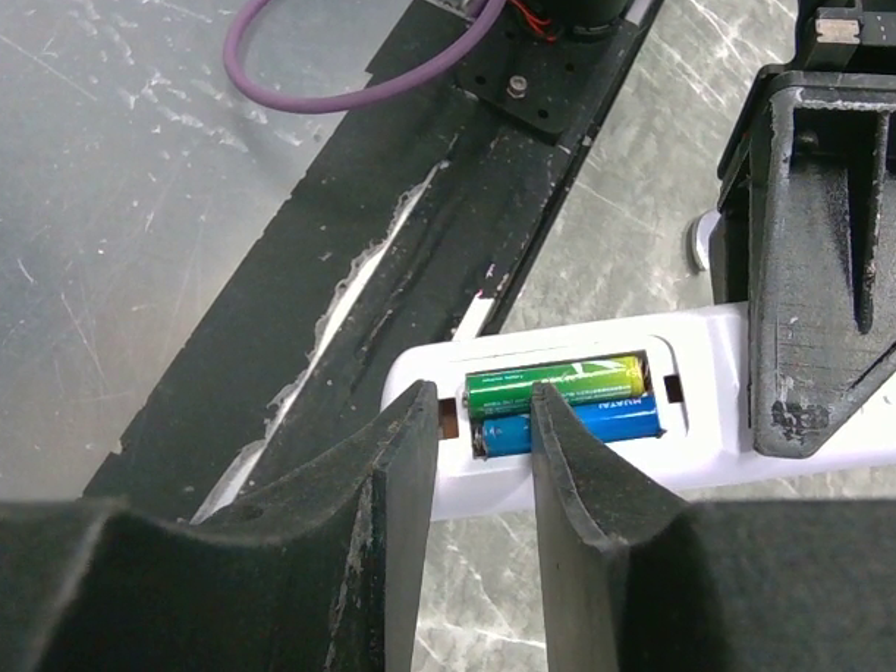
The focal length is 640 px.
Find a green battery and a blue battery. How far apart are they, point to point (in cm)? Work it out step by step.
Green battery: pixel (604, 379), depth ≈ 15.3 cm
Blue battery: pixel (616, 420), depth ≈ 15.0 cm
Offset across the image ≈ 1.0 cm
Depth offset = 15.3 − 15.0 = 0.3 cm
Total distance = √(offset across the image² + depth offset²) = √(1.0² + 0.3²) = 1.0 cm
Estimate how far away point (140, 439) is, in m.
0.268
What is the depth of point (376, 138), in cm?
34.0
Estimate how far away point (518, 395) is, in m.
0.154
